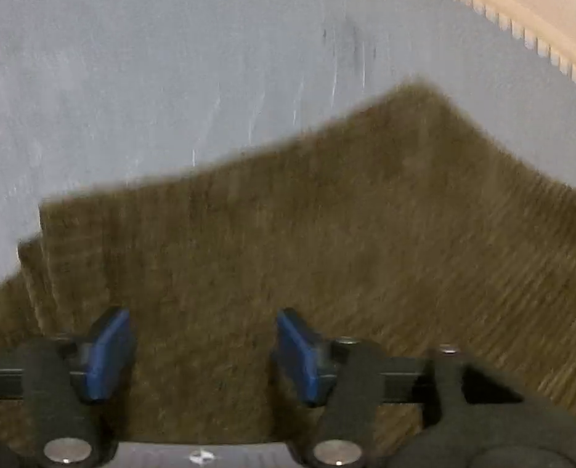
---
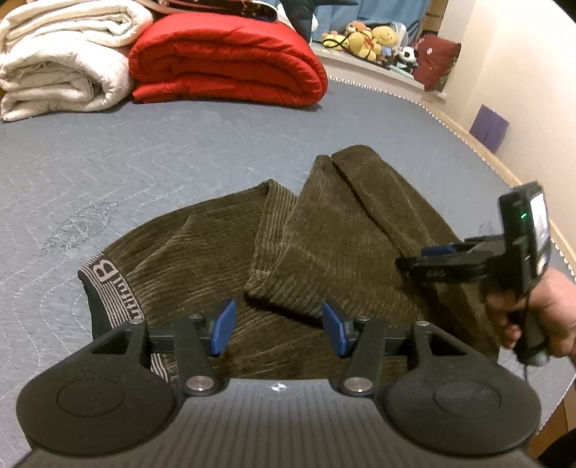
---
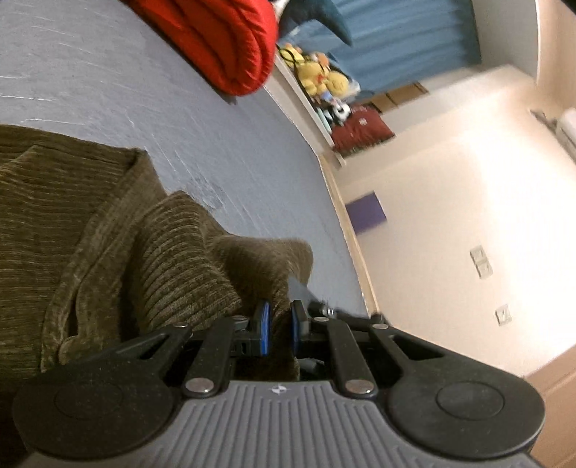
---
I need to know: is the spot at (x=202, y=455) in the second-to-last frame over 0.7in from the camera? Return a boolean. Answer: true
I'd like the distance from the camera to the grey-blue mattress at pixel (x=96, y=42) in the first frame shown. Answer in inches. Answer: 14.7
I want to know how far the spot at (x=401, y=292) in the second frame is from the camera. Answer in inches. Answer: 10.5
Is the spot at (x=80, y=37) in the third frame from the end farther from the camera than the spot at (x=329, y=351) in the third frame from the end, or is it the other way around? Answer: spot at (x=80, y=37) in the third frame from the end
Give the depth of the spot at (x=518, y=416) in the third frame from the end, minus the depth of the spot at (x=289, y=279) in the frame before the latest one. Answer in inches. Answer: -6.9
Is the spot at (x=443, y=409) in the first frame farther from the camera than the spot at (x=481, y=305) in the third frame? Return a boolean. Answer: false
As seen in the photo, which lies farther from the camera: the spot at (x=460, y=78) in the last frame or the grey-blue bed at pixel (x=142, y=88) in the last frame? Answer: spot at (x=460, y=78) in the last frame
